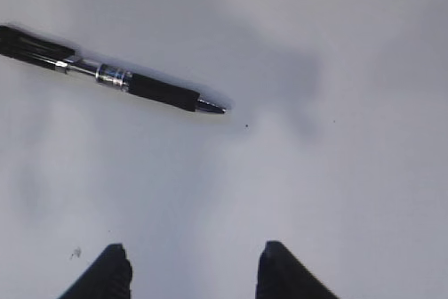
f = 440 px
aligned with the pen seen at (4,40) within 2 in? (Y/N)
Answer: N.
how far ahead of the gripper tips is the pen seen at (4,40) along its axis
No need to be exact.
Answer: 15 cm.
